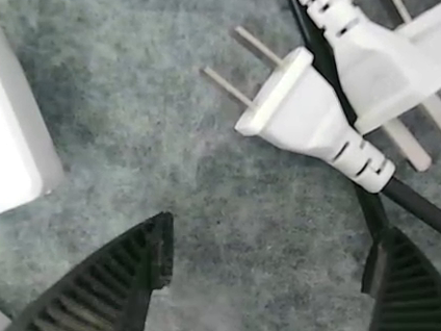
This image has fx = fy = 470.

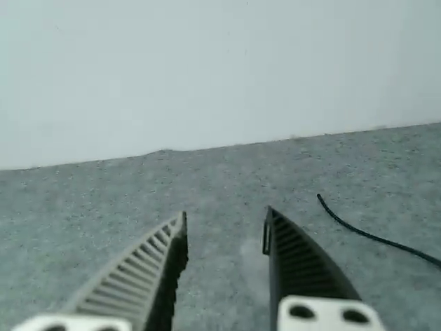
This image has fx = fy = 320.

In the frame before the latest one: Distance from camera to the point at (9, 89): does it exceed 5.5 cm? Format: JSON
{"result": true}
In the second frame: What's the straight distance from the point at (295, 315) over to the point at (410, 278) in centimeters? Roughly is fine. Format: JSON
{"result_cm": 22}
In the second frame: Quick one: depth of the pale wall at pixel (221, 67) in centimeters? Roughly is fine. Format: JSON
{"result_cm": 38}
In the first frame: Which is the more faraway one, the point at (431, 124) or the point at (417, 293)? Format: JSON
{"result": "point at (431, 124)"}
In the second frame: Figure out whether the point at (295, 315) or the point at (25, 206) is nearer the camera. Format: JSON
{"result": "point at (295, 315)"}
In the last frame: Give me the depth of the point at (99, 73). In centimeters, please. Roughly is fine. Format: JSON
{"result_cm": 38}
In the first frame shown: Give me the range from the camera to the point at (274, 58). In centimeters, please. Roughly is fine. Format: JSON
{"result_cm": 12}
